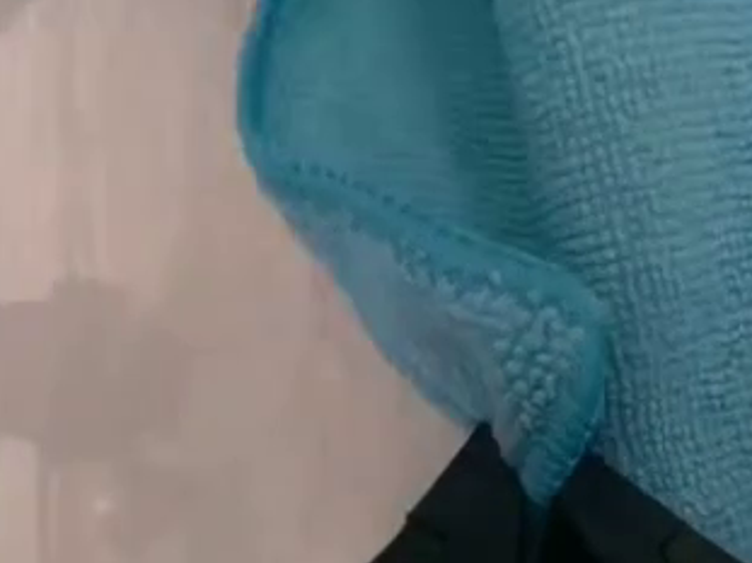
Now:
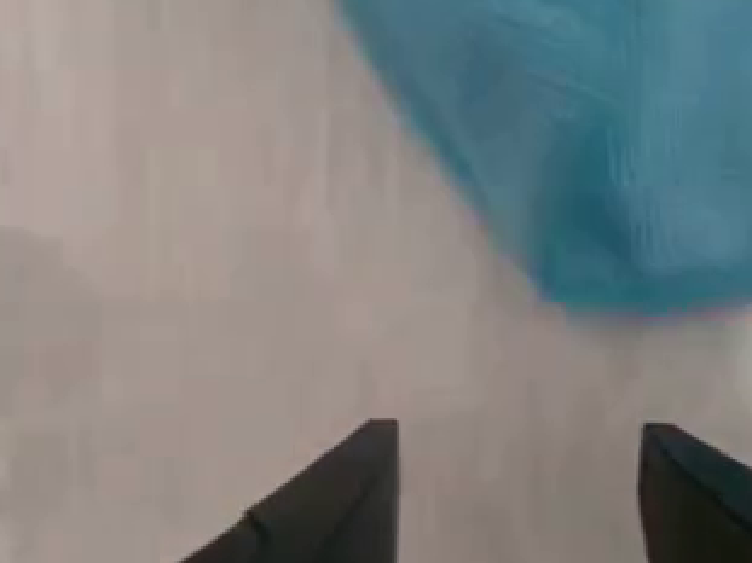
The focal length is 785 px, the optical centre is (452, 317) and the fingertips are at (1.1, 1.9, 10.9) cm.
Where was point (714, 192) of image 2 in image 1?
[739, 473]
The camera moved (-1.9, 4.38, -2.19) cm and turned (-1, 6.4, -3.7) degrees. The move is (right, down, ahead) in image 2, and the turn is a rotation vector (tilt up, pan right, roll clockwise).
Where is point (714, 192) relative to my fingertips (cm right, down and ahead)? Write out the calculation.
Same point in image 1: (739, 473)
Lens distortion: small
Without the rotation = (739, 473) rotated by (1, -6.4, 3.7) degrees = (633, 469)
Disparity in y = 469 - 192 = 277 px
Pixels from centre = 469 - 317 = 152 px
Depth = (focal length · move down - pixels from centre · move ahead) / disparity = (785 · 4.38 - 152 · (-2.19)) / 277 = (3438.3 - (-332.88)) / 277 = 3771.18 / 277 = 13.6 cm
Right of the camera = (x - centre x) · depth / focal length = (714 - 452) · 13.6 / 785 = 4.5 cm
Down from the camera = (y - centre y) · depth / focal length = (192 - 317) · 13.6 / 785 = -2.2 cm
From the fingertips = (right, down, depth) - fingertips = (4.5, -2.2, 13.6) - (1.1, 1.9, 10.9) = (3.4, -4.1, 2.7) cm
If I closed now, would that point be between the fingertips? no
